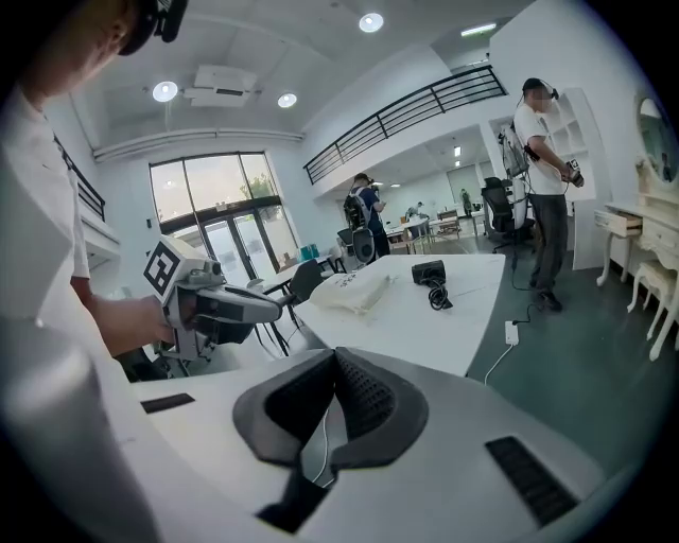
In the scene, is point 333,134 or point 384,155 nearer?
point 384,155

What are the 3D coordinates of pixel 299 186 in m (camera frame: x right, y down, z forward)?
(-1.314, -2.974, 5.267)

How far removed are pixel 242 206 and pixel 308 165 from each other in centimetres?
290.9

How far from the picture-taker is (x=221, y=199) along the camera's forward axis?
12.039 ft

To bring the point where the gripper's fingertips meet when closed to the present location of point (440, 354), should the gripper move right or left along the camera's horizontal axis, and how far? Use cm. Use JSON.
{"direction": "right", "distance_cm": 22.3}

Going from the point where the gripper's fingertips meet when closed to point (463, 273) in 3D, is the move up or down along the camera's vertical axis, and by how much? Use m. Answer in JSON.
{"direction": "up", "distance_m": 0.039}

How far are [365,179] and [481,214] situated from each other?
2969 mm

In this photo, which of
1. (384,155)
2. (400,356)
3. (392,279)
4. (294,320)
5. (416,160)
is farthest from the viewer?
(416,160)

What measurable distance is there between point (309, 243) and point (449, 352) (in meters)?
5.41

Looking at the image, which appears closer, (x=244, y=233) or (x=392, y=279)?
(x=392, y=279)

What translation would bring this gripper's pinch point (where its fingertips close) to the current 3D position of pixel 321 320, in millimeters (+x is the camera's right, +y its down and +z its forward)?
(-47, 139, 473)

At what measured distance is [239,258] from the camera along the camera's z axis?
4.04m

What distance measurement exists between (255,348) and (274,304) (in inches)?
88.09

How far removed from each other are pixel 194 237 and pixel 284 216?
281.6 cm

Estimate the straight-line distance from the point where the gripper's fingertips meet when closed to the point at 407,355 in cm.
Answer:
29.2

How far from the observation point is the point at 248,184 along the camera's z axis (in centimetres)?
425.6

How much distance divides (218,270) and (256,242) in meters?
4.79

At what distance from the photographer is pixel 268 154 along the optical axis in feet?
14.70

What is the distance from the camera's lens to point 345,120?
3.80 m

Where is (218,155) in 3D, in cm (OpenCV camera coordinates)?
(-351.4, -338.6, 349.1)

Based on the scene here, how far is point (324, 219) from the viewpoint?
19.540 feet

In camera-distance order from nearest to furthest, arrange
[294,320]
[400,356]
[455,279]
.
[400,356]
[455,279]
[294,320]

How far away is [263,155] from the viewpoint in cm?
457.8

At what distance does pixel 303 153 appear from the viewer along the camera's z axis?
5266 mm

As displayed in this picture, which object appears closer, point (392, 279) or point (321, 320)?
point (321, 320)

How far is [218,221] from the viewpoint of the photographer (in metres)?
3.62

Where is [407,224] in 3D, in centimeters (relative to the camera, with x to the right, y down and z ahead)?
(123.1, -77.8, 257.5)
